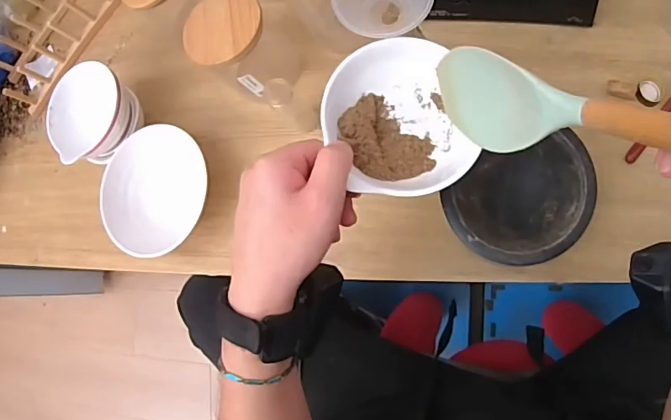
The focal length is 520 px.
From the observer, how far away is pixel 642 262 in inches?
9.91

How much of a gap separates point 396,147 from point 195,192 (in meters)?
0.251

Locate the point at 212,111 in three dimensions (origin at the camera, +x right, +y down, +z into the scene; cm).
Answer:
(-14.8, -11.8, 60.2)

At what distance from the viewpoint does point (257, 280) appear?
1.034 feet

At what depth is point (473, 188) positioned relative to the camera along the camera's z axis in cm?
47.7

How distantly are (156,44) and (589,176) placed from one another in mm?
556

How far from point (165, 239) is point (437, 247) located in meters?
0.293

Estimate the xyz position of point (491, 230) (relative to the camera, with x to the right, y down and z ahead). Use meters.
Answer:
(0.144, 0.018, 0.466)

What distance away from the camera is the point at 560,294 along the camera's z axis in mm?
1018

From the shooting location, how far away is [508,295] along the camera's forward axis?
1.053 metres

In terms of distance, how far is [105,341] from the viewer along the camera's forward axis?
1556 mm

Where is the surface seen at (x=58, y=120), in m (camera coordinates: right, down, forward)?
(-0.335, -0.111, 0.554)

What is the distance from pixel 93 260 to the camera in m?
0.634

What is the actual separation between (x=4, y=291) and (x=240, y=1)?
1764 mm

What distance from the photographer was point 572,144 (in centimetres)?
41.1

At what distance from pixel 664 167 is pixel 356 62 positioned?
220mm

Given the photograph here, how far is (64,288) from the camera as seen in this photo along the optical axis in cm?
158.5
